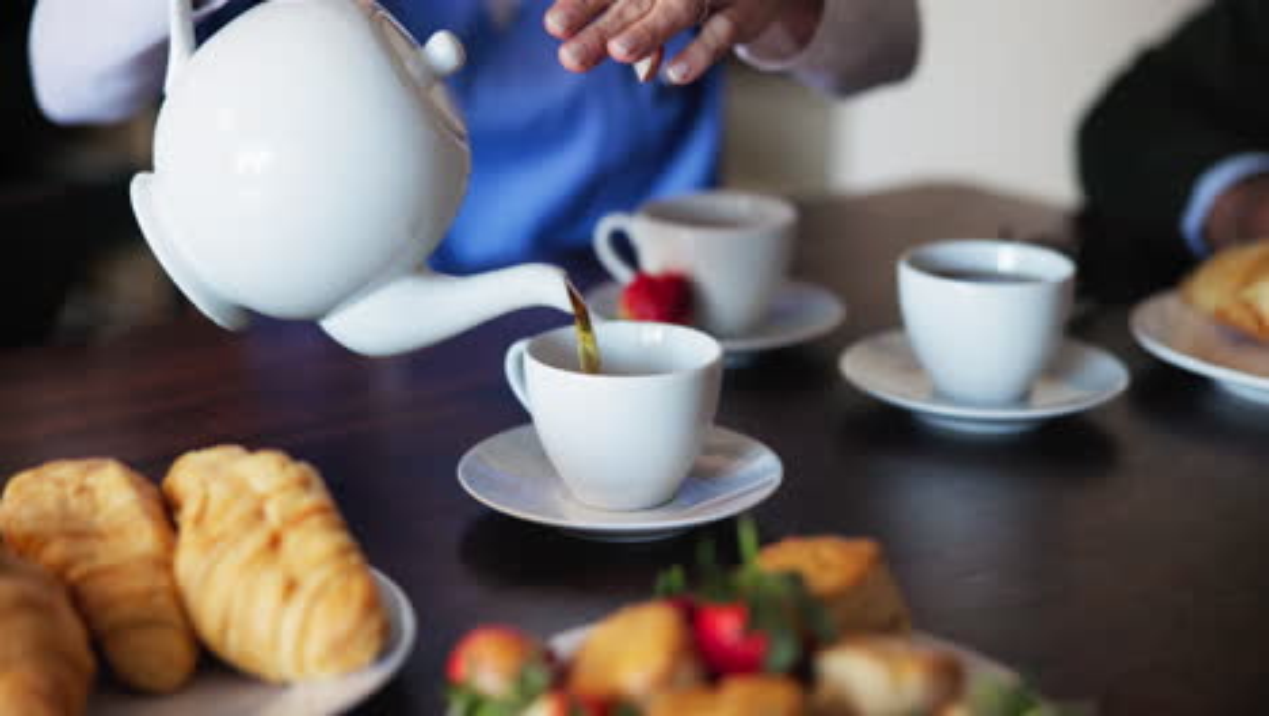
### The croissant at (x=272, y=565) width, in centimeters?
7.3 centimeters

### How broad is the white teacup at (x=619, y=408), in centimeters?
9.1 centimeters

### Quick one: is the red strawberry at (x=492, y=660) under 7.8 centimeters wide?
yep

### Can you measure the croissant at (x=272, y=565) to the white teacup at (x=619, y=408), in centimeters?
22.0 centimeters

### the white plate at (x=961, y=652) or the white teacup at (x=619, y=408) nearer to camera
the white plate

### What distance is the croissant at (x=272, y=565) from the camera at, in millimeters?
925 millimeters

